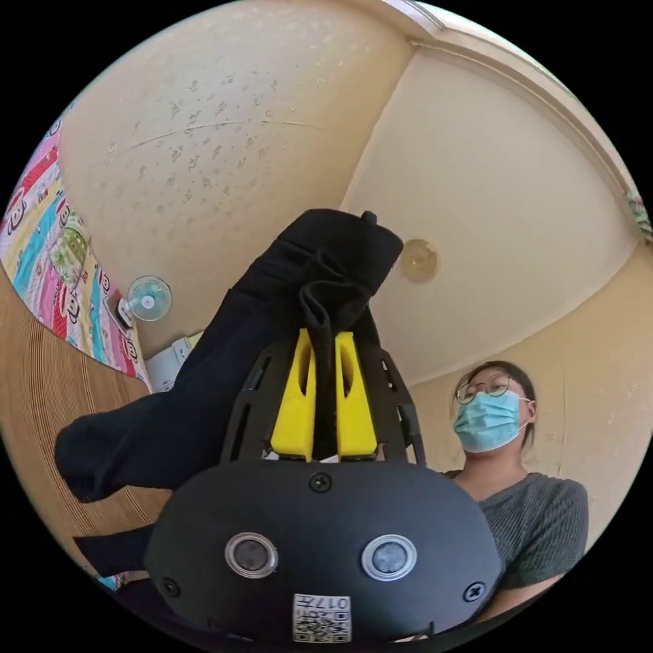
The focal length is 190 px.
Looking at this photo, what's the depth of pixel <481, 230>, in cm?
115.1
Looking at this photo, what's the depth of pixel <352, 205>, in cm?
183.9
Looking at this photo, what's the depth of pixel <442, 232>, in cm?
138.7
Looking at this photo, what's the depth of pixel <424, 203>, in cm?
135.2
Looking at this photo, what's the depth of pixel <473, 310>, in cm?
152.7
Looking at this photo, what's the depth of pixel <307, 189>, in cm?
147.4
